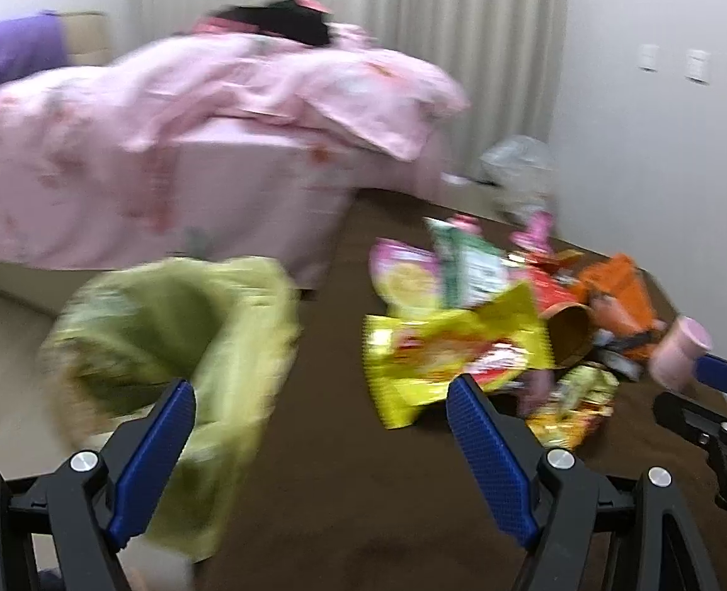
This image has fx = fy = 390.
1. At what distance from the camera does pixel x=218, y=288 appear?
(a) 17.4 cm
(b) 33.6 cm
(b) 33.6 cm
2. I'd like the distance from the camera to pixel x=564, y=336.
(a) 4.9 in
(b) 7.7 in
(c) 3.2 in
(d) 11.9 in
(d) 11.9 in
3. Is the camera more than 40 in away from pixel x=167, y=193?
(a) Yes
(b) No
(b) No
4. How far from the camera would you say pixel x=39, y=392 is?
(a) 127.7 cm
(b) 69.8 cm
(b) 69.8 cm
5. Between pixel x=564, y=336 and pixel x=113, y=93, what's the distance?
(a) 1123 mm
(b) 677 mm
(b) 677 mm
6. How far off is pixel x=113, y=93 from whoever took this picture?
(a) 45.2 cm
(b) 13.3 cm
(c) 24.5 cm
(a) 45.2 cm
